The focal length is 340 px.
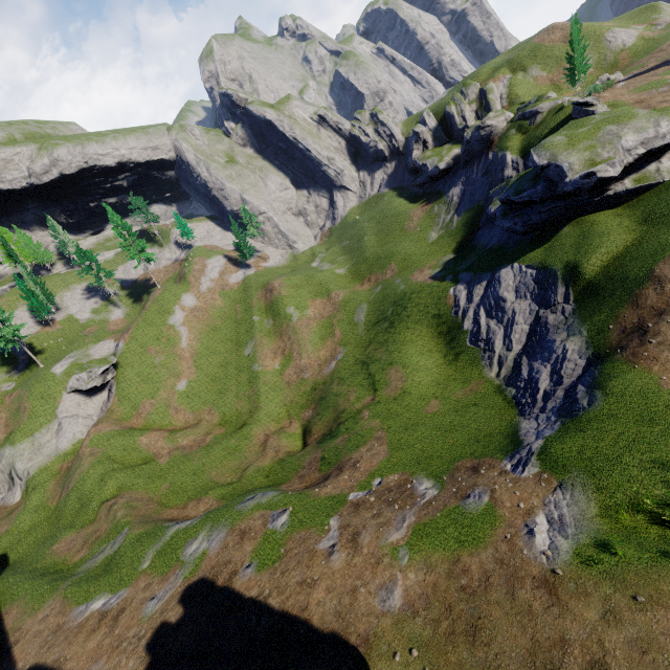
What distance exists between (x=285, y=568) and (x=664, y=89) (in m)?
58.5

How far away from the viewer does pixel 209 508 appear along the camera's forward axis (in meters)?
32.0

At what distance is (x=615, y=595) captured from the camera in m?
12.8

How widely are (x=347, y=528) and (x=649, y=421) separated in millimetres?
17893

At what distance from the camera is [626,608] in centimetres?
1235

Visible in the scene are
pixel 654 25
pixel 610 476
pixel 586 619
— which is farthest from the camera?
pixel 654 25

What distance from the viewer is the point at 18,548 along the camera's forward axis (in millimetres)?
34594

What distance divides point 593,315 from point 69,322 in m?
80.4

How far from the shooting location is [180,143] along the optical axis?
76062 mm

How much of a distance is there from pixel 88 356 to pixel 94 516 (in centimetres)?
3124

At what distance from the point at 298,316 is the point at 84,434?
34.5m

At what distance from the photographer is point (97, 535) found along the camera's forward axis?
3133cm

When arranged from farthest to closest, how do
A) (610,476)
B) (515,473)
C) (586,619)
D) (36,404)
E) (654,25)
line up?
(654,25), (36,404), (515,473), (610,476), (586,619)

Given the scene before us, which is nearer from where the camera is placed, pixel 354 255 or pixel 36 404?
pixel 36 404

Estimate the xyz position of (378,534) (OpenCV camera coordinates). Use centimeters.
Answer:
(258, 1182, 1986)

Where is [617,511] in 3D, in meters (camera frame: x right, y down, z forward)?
(13.34, 8.34, 15.84)

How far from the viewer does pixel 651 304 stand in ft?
74.5

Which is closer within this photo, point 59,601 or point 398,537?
point 398,537

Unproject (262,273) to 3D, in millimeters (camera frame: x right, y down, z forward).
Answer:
(-14457, -12168, 66562)

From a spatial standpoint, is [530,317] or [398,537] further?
[530,317]

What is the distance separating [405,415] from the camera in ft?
106

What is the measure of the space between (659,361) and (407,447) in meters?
17.5

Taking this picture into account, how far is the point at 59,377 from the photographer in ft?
168
